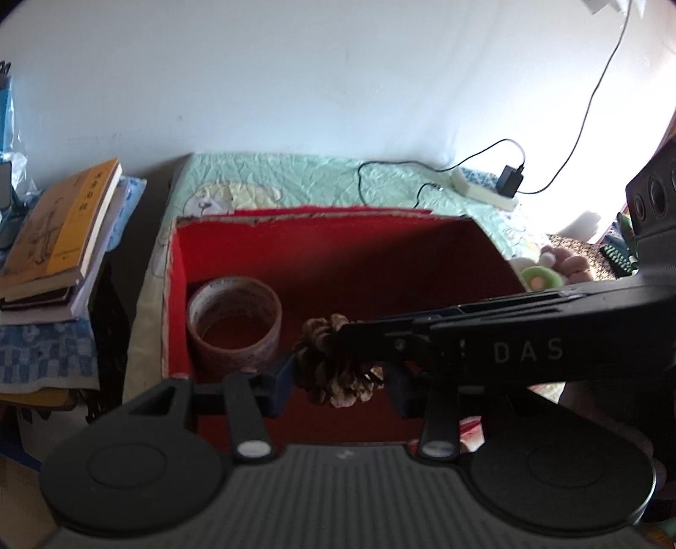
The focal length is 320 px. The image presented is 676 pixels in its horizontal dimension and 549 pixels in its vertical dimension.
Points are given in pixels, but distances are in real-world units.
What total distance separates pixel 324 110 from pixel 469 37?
0.350 meters

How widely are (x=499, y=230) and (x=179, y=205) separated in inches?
23.20

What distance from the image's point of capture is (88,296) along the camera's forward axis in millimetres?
276

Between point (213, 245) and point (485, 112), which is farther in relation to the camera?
point (485, 112)

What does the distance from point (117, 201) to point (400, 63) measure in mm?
571

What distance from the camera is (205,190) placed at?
456 mm

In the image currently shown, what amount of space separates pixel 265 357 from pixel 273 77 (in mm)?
490

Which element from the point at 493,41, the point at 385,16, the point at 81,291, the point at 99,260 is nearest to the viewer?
the point at 81,291

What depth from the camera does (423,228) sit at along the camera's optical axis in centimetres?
31.0

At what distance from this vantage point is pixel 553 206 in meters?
0.916

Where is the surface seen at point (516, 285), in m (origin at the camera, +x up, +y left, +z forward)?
(-0.005, -0.160, 0.268)

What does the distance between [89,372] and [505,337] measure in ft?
1.211

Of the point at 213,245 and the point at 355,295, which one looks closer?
the point at 213,245

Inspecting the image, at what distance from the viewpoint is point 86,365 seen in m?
0.241

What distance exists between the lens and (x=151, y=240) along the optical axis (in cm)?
64.7

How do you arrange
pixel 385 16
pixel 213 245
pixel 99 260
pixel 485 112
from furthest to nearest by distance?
pixel 485 112, pixel 385 16, pixel 99 260, pixel 213 245

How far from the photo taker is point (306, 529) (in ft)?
0.121

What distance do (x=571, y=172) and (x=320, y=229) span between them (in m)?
0.990

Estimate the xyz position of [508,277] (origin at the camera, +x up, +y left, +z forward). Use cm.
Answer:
(0.3, -15.6, 27.7)

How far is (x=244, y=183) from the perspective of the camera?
1.617 ft

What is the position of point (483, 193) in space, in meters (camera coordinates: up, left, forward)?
(0.195, -0.302, 0.639)

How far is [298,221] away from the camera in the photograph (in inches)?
10.00

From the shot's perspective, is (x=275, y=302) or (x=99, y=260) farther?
(x=99, y=260)
